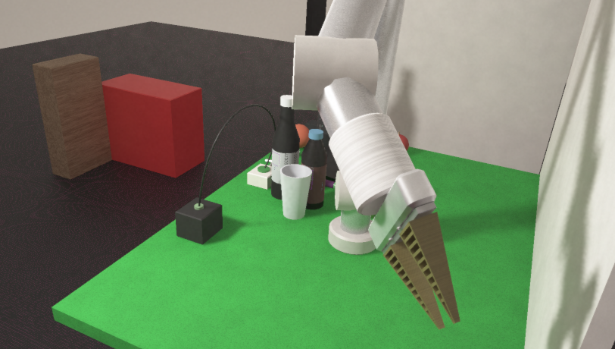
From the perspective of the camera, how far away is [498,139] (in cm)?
156.0

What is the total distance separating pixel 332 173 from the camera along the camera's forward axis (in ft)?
4.04

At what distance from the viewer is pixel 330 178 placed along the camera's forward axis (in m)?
1.23

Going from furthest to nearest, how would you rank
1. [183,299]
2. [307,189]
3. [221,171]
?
[221,171] > [307,189] > [183,299]

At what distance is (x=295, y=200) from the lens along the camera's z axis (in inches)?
40.00

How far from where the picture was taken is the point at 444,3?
1.48 metres

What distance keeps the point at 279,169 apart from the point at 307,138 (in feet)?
0.96

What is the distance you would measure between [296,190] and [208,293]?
288mm

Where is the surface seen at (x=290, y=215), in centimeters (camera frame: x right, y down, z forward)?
(-3.6, 8.5, 103.7)

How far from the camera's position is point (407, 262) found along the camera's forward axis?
455 millimetres

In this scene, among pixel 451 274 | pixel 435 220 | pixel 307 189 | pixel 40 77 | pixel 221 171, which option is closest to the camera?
pixel 435 220

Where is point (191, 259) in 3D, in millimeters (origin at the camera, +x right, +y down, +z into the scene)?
(-212, 154, 897)

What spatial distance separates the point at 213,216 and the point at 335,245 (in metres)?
0.24

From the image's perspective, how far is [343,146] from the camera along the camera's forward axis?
45.9 centimetres

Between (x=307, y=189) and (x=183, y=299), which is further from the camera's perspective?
(x=307, y=189)

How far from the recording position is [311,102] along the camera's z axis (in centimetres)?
49.5

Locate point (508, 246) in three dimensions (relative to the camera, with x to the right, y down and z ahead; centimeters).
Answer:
(40.4, 14.4, 99.6)

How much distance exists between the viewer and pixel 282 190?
3.350 feet

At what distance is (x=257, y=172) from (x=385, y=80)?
18.50 inches

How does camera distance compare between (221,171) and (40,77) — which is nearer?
(40,77)

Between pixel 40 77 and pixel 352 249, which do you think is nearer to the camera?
pixel 352 249

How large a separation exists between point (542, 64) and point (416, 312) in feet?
3.17

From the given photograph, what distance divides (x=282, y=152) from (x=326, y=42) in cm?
58.7
